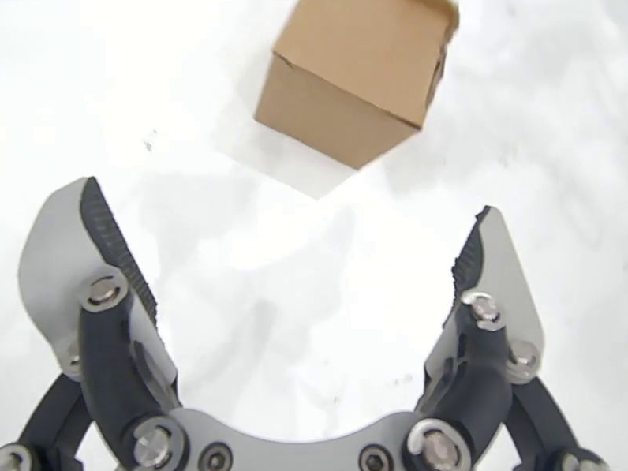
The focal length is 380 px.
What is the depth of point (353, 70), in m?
0.183
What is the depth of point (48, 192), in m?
0.213
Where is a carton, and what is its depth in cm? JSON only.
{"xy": [359, 54], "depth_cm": 18.7}
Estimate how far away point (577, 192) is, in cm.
30.4
